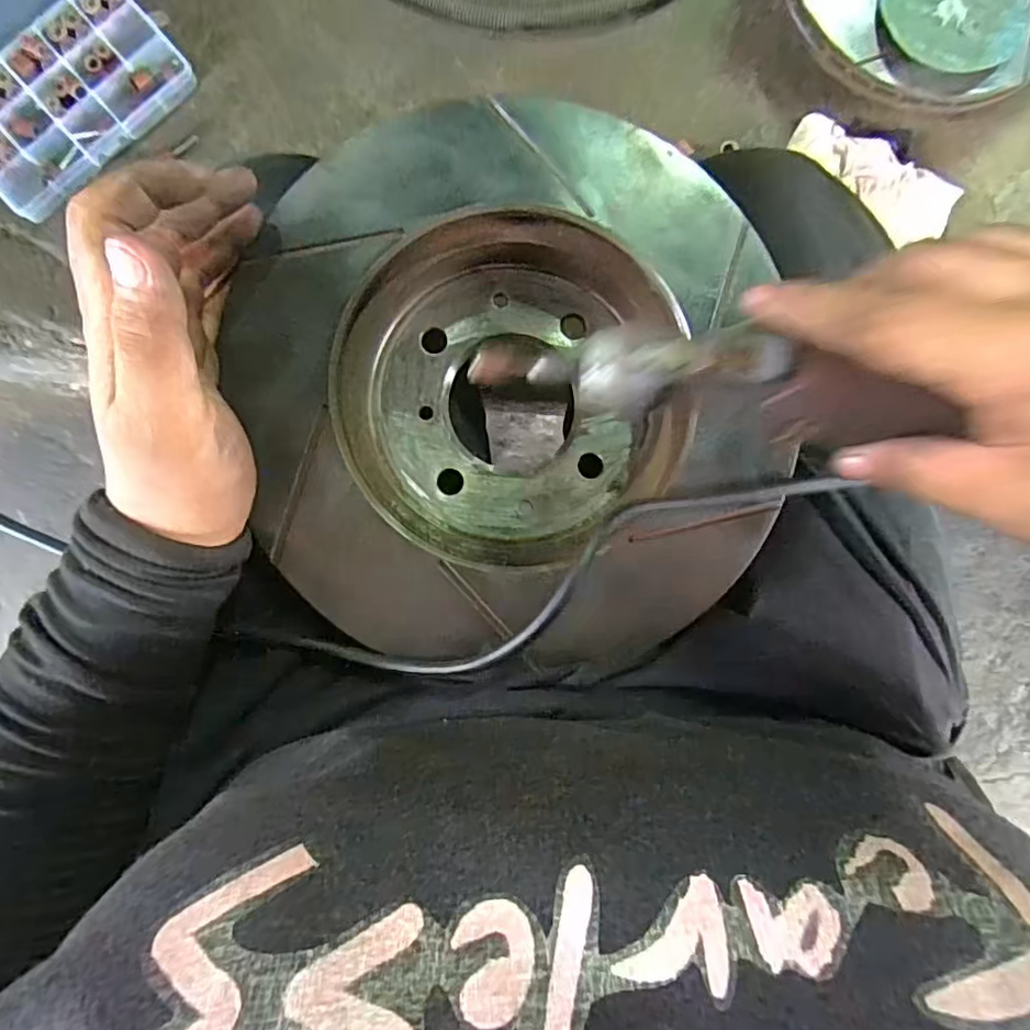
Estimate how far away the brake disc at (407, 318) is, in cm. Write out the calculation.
Edges: (252, 449), (795, 449)
Physical size ≈ 25.1 cm
Apparent size = 795 - 252 = 543 px
Focal length ≈ 630 px
Distance = focal length * physical size / apparent size = 630 * 25.1 / 543 = 29.1 cm
